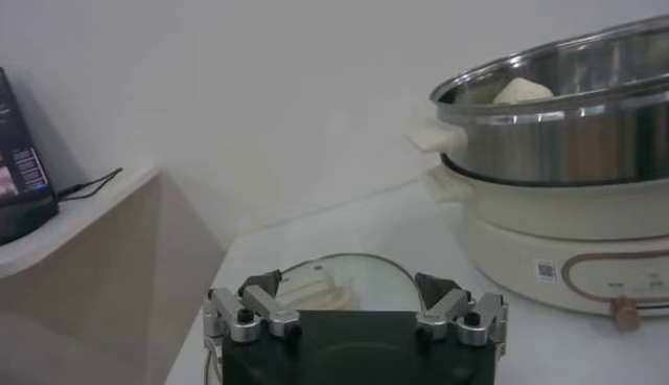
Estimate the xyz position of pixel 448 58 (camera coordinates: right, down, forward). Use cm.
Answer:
(20.7, -24.8, 62.7)

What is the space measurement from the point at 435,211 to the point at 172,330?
2.363 ft

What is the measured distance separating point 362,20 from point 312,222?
0.388 metres

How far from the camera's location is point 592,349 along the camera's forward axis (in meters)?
0.305

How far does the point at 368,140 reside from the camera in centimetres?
68.8

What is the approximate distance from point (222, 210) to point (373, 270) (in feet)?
1.292

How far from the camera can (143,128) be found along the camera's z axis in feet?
2.212

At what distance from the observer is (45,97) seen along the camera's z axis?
64.8cm

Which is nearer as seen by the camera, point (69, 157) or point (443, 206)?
point (443, 206)

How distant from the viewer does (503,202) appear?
0.326m

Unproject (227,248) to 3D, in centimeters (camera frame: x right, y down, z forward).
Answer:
(-24.7, 12.4, 78.0)

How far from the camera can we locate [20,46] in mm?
615

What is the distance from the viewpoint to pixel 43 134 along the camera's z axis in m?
0.674

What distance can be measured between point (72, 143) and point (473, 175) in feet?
2.467

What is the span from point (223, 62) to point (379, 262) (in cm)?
45.4

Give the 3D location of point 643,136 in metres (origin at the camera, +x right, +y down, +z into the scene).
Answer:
(0.214, -0.040, 0.237)

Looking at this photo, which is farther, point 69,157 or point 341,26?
point 69,157

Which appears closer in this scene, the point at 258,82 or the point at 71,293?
the point at 258,82

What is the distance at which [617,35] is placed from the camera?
1.336 feet

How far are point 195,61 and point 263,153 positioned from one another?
8.18 inches

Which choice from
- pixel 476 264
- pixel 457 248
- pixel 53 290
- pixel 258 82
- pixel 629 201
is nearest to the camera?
pixel 629 201

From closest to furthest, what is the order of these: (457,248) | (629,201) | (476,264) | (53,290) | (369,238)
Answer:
(629,201), (476,264), (457,248), (369,238), (53,290)

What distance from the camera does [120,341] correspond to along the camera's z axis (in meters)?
0.878
